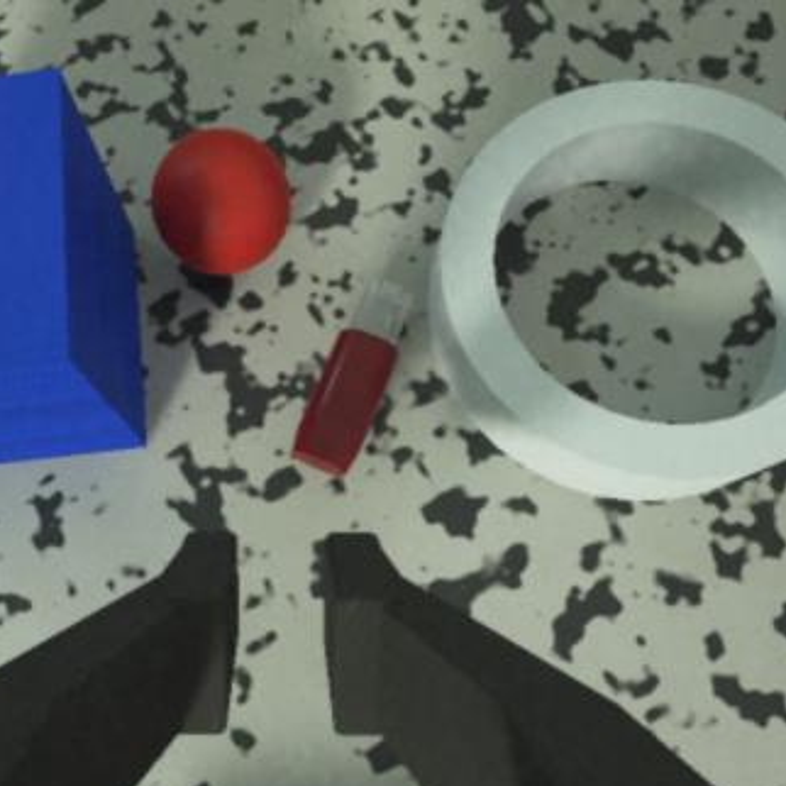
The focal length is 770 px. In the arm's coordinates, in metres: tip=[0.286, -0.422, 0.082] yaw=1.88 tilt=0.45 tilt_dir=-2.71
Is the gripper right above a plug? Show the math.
Plug: at (352, 382)
Spot straight below the gripper: (291, 601)
Offset right in the picture ≈ 0.015 m
Offset up in the picture ≈ 0.050 m
Picture right, in the arm's axes = (cos(yaw), sin(yaw)) = (cos(1.88), sin(1.88)) = (-0.304, 0.953)
Picture up, in the arm's axes = (-sin(yaw), cos(yaw)) = (-0.953, -0.304)
Move = offset right × picture right + offset up × picture up = 0.015 × (-0.304, 0.953) + 0.050 × (-0.953, -0.304) = (-0.052, -0.001) m
Target = tip + move = (0.286, -0.422) + (-0.052, -0.001) = (0.234, -0.423) m
Length of the move = √((-0.052)² + (-0.001)²) = 0.052 m
Lined up (within 0.02 m)? 0.052 ≥ 0.02, so no
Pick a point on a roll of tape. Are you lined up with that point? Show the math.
Roll of tape: at (733, 181)
Spot straight below the gripper: (291, 601)
Offset right in the picture ≈ 0.110 m
Offset up in the picture ≈ 0.102 m
Picture right, in the arm's axes = (cos(yaw), sin(yaw)) = (cos(1.88), sin(1.88)) = (-0.304, 0.953)
Picture up, in the arm's axes = (-sin(yaw), cos(yaw)) = (-0.953, -0.304)
Move = offset right × picture right + offset up × picture up = 0.110 × (-0.304, 0.953) + 0.102 × (-0.953, -0.304) = (-0.131, 0.074) m
Target = tip + move = (0.286, -0.422) + (-0.131, 0.074) = (0.155, -0.348) m
Length of the move = √((-0.131)² + 0.074²) = 0.150 m
Lined up (within 0.02 m)? 0.150 ≥ 0.02, so no
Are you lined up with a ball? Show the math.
Ball: at (220, 201)
Spot straight below the gripper: (291, 601)
Offset right in the picture ≈ -0.015 m
Offset up in the picture ≈ 0.088 m
Picture right, in the arm's axes = (cos(yaw), sin(yaw)) = (cos(1.88), sin(1.88)) = (-0.304, 0.953)
Picture up, in the arm's axes = (-sin(yaw), cos(yaw)) = (-0.953, -0.304)
Move = offset right × picture right + offset up × picture up = -0.015 × (-0.304, 0.953) + 0.088 × (-0.953, -0.304) = (-0.079, -0.041) m
Target = tip + move = (0.286, -0.422) + (-0.079, -0.041) = (0.207, -0.463) m
Length of the move = √((-0.079)² + (-0.041)²) = 0.089 m
Lined up (within 0.02 m)? 0.089 ≥ 0.02, so no
